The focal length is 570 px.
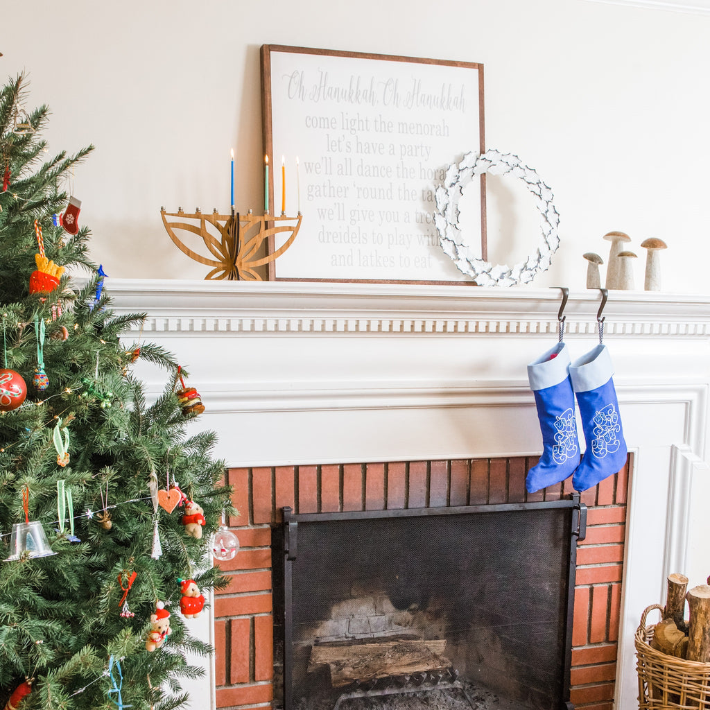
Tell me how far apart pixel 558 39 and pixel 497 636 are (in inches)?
65.2

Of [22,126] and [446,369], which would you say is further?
[446,369]

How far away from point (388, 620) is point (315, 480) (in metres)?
0.44

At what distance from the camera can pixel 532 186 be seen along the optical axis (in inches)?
57.9

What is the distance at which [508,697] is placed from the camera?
60.9 inches

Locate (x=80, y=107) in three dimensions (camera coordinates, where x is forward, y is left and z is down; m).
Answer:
(1.34, 0.65, -0.59)

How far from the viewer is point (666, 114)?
1.65 m

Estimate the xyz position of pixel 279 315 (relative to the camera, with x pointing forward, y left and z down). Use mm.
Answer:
(1283, 172, -90)

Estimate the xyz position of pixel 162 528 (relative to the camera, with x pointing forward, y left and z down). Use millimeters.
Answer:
(957, 325, 294)

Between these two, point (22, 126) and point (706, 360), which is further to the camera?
point (706, 360)

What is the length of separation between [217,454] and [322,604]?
1.56 ft

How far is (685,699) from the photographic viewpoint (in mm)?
1343

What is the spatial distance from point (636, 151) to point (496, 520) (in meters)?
1.12

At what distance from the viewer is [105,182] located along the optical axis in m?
1.36

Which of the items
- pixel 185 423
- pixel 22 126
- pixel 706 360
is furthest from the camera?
pixel 706 360

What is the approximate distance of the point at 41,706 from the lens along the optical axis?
750 millimetres

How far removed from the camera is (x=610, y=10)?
1.60m

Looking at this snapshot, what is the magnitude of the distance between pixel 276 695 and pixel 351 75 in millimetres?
1583

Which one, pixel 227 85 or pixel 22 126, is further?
pixel 227 85

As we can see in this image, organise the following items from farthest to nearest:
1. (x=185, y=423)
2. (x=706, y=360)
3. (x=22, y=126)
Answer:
(x=706, y=360)
(x=185, y=423)
(x=22, y=126)

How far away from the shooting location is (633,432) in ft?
5.01

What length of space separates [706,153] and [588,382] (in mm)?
886

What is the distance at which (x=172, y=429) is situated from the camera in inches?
44.2
